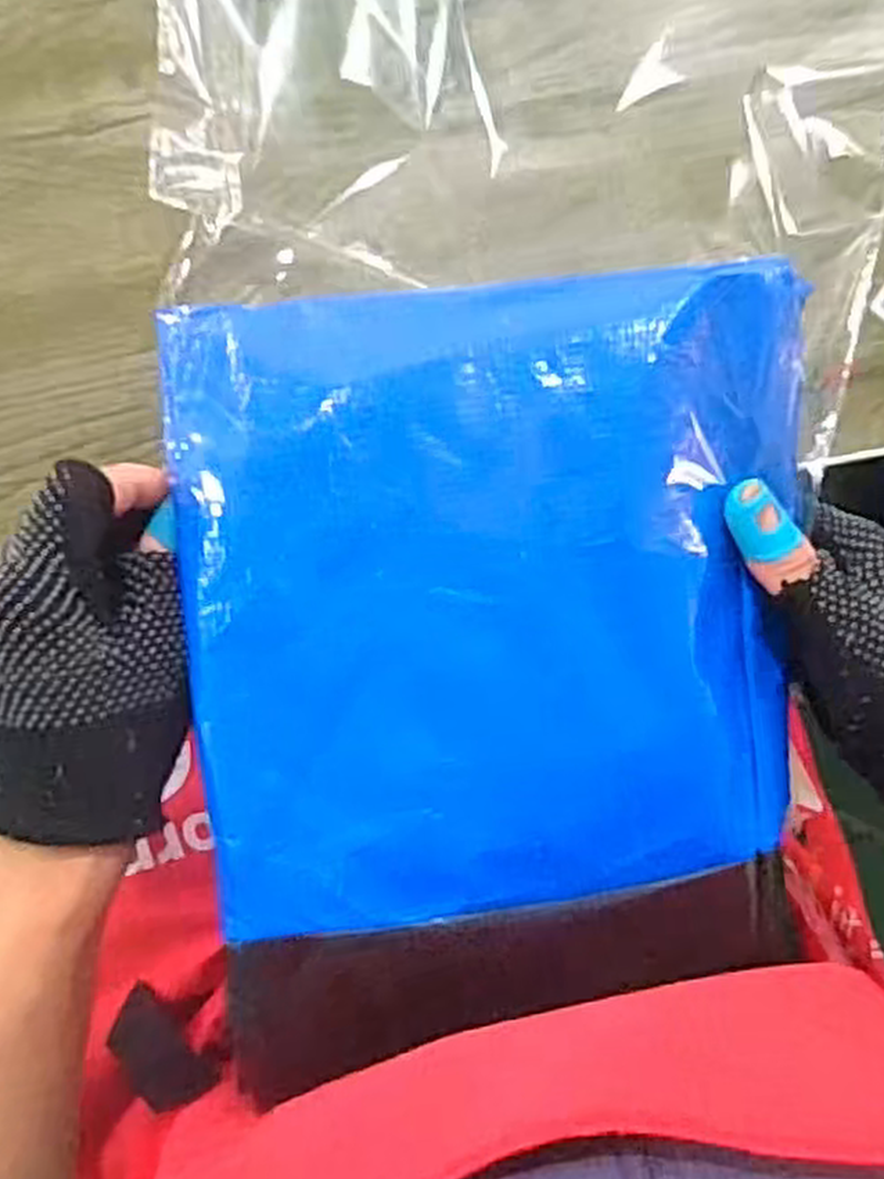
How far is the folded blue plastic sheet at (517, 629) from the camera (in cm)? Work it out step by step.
Edge pixels: (439, 288), (434, 1042)
Physical span ≈ 24.9 cm
Apparent span = √((439 − 434)² + (1042 − 288)²) = 754 px
Focal length ≈ 990 px
Distance = focal length × physical span ÷ apparent span = 990 × 24.9 ÷ 754 = 32.7 cm
